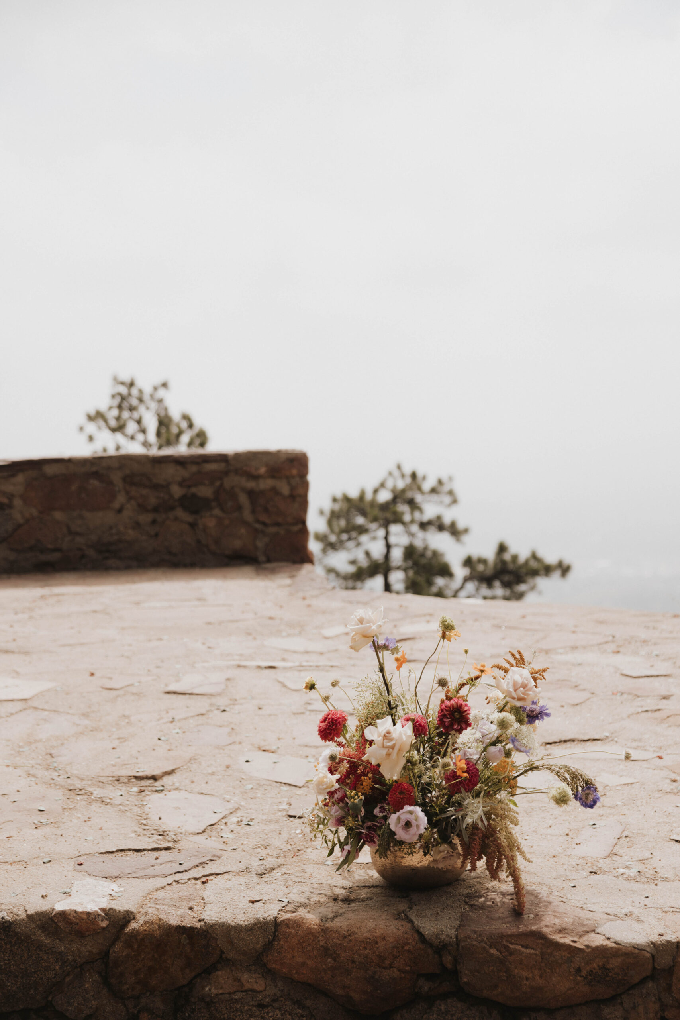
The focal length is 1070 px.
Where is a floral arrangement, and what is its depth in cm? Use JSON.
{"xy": [433, 758], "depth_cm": 167.6}
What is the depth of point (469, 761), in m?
1.637
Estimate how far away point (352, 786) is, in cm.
164.4
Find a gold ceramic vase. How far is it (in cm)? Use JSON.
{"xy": [419, 867], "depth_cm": 165.4}
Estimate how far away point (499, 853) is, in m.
1.605
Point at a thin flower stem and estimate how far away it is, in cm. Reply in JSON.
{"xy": [385, 679], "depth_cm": 173.0}
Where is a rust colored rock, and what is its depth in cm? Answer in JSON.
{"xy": [541, 954], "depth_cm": 152.1}
